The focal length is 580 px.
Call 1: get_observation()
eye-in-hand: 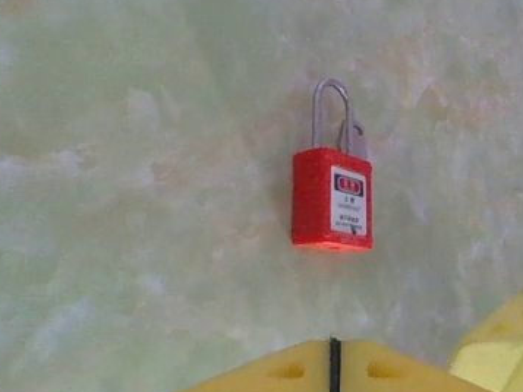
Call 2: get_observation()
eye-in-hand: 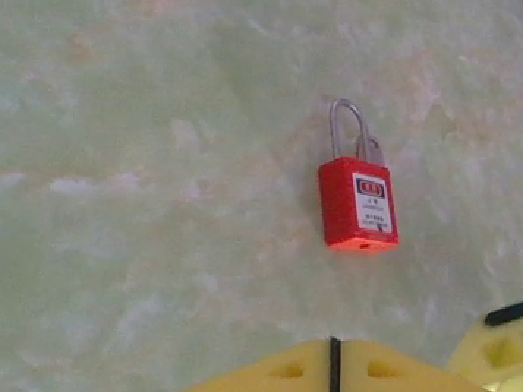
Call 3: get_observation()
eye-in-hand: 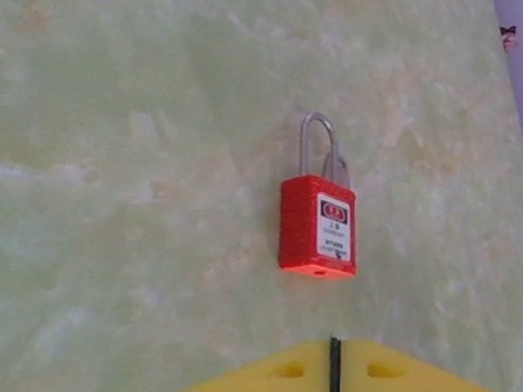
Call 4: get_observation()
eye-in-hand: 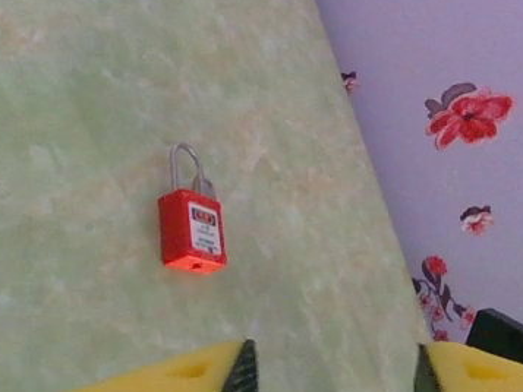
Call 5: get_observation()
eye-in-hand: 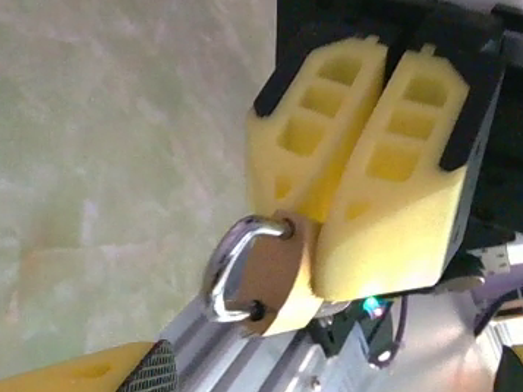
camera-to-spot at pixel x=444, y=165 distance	12.3 centimeters.
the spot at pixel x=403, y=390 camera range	56.2 centimeters.
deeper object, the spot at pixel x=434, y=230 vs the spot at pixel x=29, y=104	The spot at pixel x=29, y=104.
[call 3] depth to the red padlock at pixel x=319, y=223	27.9 centimeters.
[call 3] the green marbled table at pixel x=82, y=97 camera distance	22.0 centimeters.
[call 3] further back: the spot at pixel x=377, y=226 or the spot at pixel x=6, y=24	The spot at pixel x=377, y=226.
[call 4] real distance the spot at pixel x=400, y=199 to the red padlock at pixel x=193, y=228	49.0 centimeters.
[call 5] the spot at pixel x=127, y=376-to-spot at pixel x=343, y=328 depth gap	39.1 centimeters.
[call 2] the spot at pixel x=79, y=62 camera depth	23.9 centimeters.
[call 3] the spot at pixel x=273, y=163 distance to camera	29.3 centimeters.
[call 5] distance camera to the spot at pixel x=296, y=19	18.1 centimeters.
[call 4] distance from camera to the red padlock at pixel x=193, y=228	35.9 centimeters.
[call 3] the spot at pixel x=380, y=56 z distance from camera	40.0 centimeters.
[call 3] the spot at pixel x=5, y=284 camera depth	19.0 centimeters.
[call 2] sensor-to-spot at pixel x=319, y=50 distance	34.4 centimeters.
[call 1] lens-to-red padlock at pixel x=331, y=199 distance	26.5 centimeters.
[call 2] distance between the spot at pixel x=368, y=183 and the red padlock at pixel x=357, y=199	1.5 centimeters.
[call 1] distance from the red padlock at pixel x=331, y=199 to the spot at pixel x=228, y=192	4.9 centimeters.
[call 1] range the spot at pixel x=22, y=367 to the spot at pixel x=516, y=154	42.9 centimeters.
